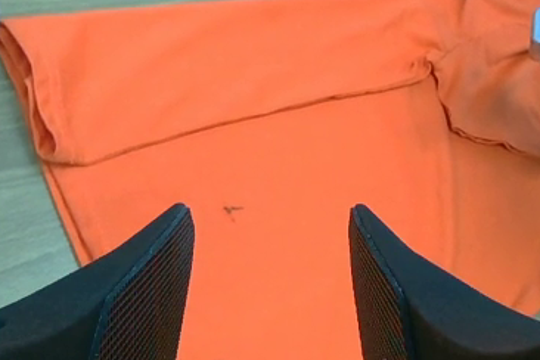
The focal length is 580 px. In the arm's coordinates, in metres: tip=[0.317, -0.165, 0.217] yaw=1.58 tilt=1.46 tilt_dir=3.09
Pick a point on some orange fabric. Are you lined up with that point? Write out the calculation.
Orange fabric: at (273, 114)
Going straight down, the gripper lands at: (97, 358)
Offset right in the picture: about 0.100 m
Offset up in the picture: about 0.187 m
Picture right, in the arm's axes = (cos(yaw), sin(yaw)) = (cos(1.58), sin(1.58)) = (-0.009, 1.000)
Picture up, in the arm's axes = (-sin(yaw), cos(yaw)) = (-1.000, -0.009)
Move = offset right * picture right + offset up * picture up = 0.100 * (-0.009, 1.000) + 0.187 * (-1.000, -0.009) = (-0.188, 0.098) m
Target = tip + move = (0.317, -0.165) + (-0.188, 0.098) = (0.129, -0.067) m
Length of the move = sqrt((-0.188)^2 + 0.098^2) = 0.212 m
Lined up (within 0.02 m)? 0.212 >= 0.02, so no
